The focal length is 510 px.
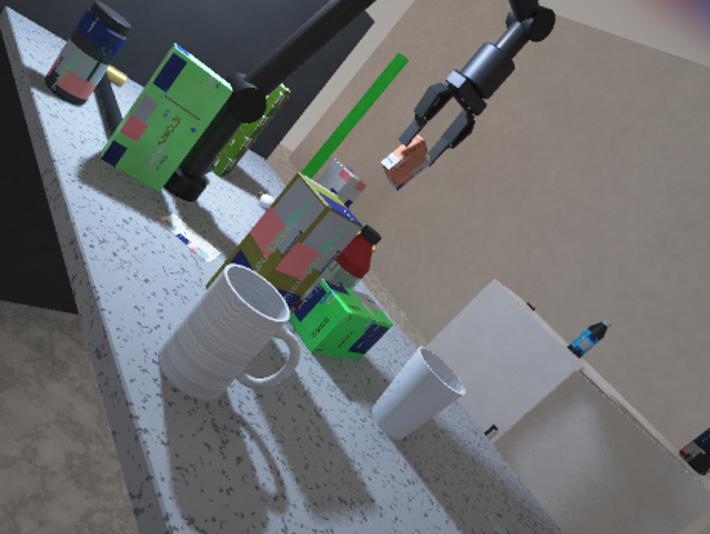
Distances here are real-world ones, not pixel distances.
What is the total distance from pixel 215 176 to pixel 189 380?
0.62 meters

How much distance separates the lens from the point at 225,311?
407 mm

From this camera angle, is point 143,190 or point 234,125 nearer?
point 143,190

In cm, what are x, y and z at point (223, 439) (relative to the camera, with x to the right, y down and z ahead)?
(-10.8, 14.1, 42.0)

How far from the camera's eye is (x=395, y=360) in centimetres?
87.6

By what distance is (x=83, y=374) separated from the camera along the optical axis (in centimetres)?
127.2

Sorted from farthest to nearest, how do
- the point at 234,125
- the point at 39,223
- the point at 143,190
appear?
the point at 39,223 > the point at 234,125 > the point at 143,190

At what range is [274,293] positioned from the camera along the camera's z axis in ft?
1.53

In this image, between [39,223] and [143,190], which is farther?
[39,223]

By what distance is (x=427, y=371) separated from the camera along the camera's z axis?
2.017 feet

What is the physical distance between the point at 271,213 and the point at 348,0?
34.8cm

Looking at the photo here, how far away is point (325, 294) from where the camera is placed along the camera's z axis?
0.67 metres

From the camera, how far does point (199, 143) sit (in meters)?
0.73

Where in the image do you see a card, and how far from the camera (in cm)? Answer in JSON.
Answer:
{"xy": [189, 237], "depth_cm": 66.8}

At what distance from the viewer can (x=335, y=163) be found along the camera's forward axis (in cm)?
68.8

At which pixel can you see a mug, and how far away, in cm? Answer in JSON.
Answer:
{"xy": [228, 336], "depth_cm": 41.1}

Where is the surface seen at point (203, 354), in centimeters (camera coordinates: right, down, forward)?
(-12.4, 7.2, 41.6)

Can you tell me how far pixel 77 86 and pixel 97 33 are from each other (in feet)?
0.28

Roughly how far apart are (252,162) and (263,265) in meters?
0.79

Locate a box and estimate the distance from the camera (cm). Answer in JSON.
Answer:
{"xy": [338, 320], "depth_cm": 65.1}
